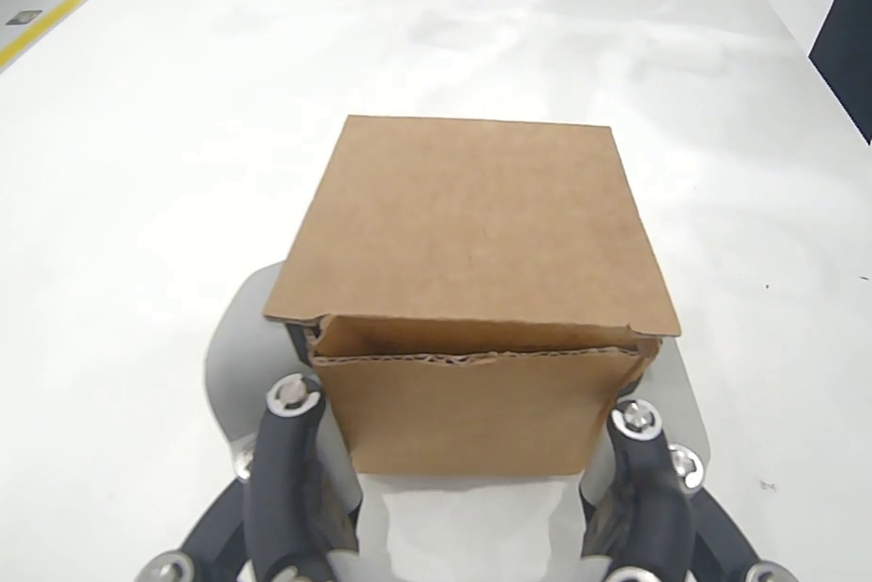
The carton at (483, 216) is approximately 8.9 cm in width.
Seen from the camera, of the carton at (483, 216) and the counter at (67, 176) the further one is the counter.
